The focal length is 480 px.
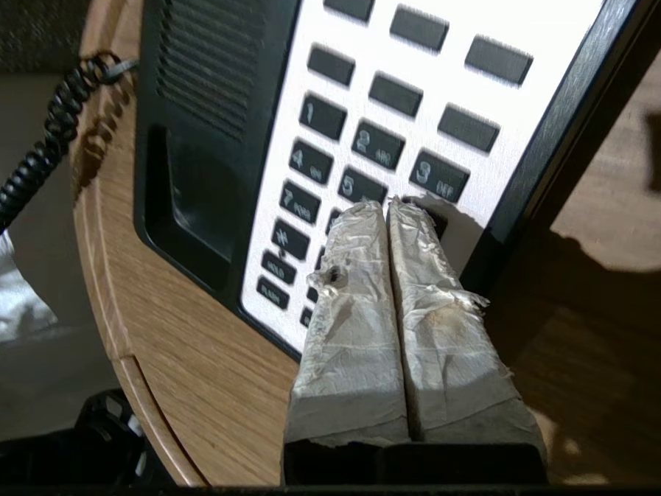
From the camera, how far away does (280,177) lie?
16.1 centimetres

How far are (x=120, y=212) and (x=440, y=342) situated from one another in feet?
0.798

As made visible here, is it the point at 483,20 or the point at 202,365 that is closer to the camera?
the point at 483,20

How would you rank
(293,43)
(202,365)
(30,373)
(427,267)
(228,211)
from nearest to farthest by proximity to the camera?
(427,267) → (293,43) → (228,211) → (202,365) → (30,373)

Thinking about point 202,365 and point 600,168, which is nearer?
point 600,168

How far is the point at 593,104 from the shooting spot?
108mm

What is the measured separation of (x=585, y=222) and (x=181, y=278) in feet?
0.657

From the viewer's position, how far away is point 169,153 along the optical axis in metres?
0.202

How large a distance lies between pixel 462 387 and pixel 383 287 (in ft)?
0.085

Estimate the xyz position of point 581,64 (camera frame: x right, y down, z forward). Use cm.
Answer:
(5.5, -4.0, 10.2)

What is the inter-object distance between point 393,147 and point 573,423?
122 mm

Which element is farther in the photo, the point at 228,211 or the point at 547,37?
the point at 228,211

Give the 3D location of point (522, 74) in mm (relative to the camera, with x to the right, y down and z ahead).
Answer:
(45, -41, 109)

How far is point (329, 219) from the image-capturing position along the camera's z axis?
0.156m

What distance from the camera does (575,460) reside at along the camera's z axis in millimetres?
173

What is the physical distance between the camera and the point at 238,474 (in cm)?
27.3

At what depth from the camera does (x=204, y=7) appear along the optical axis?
154 mm

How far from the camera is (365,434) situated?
6.9cm

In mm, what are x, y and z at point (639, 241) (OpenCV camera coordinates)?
(97, -2, 145)

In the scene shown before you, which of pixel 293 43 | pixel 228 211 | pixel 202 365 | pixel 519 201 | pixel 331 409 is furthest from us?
pixel 202 365

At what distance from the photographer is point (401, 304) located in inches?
3.62

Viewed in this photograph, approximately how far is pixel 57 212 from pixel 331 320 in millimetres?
615

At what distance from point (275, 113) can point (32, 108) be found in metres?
0.509
